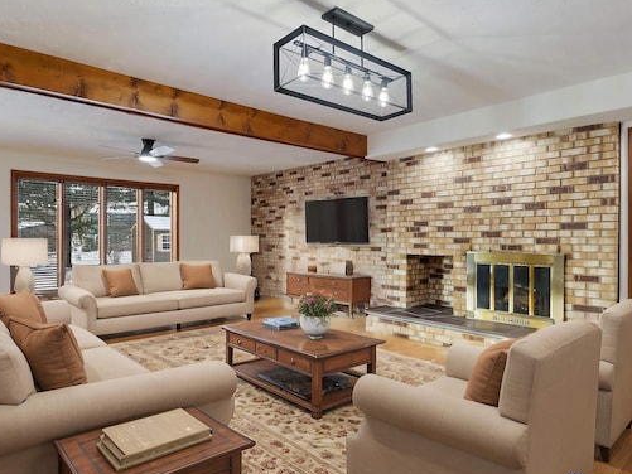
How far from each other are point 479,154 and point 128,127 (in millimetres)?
4058

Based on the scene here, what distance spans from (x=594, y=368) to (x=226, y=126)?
11.8ft

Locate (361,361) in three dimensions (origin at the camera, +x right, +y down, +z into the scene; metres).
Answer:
(0.34, 0.93, 3.24)

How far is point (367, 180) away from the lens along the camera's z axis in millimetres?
6416

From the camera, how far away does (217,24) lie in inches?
107

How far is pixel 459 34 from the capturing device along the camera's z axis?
9.46ft

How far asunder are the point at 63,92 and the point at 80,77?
0.59 ft

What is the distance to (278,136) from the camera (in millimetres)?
4728

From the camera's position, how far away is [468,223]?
5031mm

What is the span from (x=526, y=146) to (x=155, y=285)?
477 centimetres

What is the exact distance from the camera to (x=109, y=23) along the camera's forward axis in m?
2.71

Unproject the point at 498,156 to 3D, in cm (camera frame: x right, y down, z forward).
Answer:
(201, -88, 482)

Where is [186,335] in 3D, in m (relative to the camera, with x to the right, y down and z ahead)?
(-1.53, 1.17, 5.07)

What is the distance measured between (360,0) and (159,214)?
631 centimetres

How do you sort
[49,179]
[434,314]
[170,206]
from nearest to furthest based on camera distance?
1. [434,314]
2. [49,179]
3. [170,206]

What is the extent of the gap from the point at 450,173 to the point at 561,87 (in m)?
1.52

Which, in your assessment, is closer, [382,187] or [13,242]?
[13,242]

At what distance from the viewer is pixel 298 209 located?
7673 mm

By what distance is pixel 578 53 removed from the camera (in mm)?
3212

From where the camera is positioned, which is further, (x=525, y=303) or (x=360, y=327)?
(x=360, y=327)

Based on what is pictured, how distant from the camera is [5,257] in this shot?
14.1 feet

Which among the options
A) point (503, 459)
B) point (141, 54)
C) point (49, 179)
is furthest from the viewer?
point (49, 179)

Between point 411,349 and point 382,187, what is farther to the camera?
point 382,187
